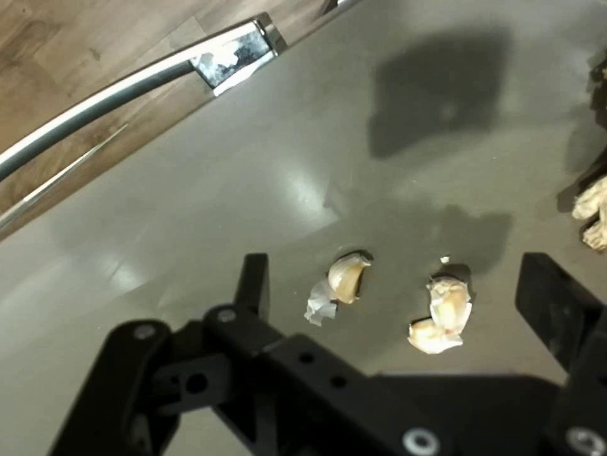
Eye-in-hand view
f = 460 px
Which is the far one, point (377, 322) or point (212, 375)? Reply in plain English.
point (377, 322)
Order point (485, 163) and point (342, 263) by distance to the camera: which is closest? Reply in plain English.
Point (485, 163) is closer.
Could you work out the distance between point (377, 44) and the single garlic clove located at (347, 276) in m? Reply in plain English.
Roughly 0.121 meters.
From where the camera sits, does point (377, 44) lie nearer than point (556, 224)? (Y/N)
Y.
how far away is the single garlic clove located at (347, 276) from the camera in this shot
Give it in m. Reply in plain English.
Its depth is about 0.259 meters.
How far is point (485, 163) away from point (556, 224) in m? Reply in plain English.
Straight line: 0.052 meters.
